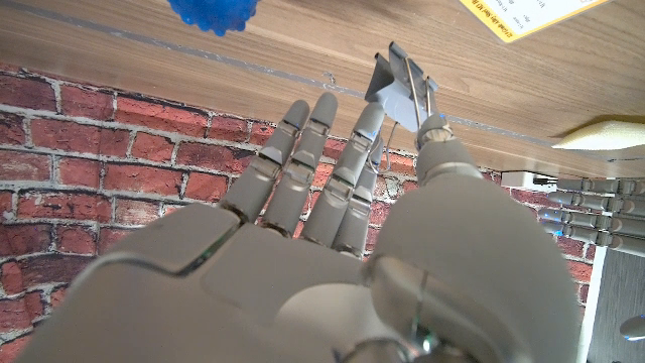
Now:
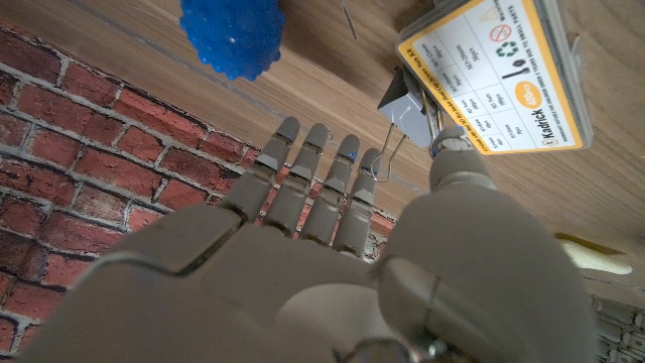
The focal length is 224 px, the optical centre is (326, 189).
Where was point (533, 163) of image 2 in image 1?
[567, 37]
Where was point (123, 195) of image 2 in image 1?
[153, 198]
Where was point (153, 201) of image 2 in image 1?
[181, 197]
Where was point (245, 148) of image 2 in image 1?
[250, 124]
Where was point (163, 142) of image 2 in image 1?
[172, 139]
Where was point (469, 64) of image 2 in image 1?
out of view
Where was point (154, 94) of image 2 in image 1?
[148, 93]
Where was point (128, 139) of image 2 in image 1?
[139, 146]
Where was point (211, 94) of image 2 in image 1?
[202, 73]
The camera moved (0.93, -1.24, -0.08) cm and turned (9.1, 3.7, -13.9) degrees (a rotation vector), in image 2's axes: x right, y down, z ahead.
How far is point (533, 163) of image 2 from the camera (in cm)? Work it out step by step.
Same point in image 1: (567, 37)
Lens distortion: small, but non-square pixels can throw off triangulation
Estimated depth ~ 20.1 cm
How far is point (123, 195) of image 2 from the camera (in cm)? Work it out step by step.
Same point in image 1: (153, 198)
Lens distortion: small
With the camera's turn undone = (153, 198) rotated by (-9.1, -3.7, 13.9) degrees = (127, 189)
Shift in y = 189 - 195 = -6 px, too small to triangulate
Estimated depth ~ 46.3 cm
